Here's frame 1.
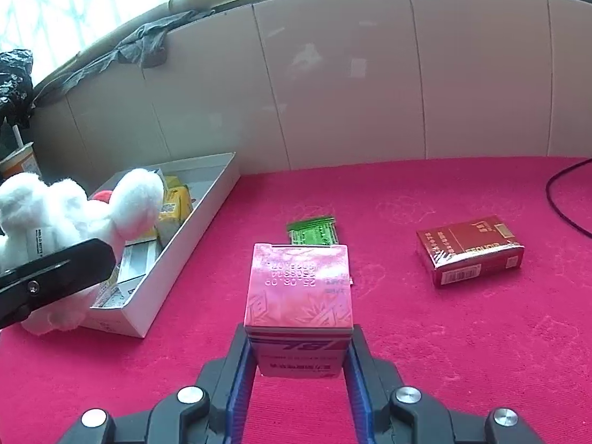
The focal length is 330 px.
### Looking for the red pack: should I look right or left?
right

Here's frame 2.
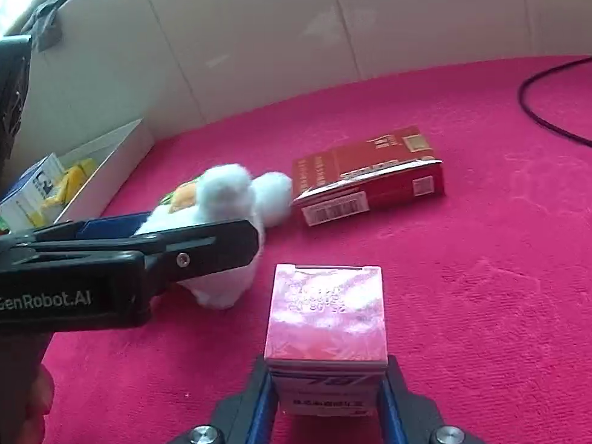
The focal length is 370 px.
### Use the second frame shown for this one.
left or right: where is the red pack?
right

